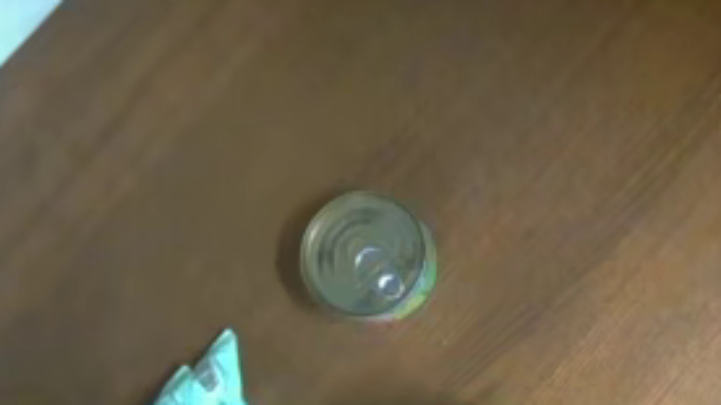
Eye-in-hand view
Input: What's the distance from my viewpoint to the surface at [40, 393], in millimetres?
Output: Roughly 575 millimetres from the viewpoint.
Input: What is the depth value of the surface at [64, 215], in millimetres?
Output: Maybe 606 millimetres.
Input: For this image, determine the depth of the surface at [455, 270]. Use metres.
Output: Somewhere near 0.513 metres.
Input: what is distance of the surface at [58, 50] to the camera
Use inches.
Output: That's 25.4 inches.
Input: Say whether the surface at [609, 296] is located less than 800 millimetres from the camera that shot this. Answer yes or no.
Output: Yes
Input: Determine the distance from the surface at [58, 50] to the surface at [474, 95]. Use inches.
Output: 11.9 inches or so.
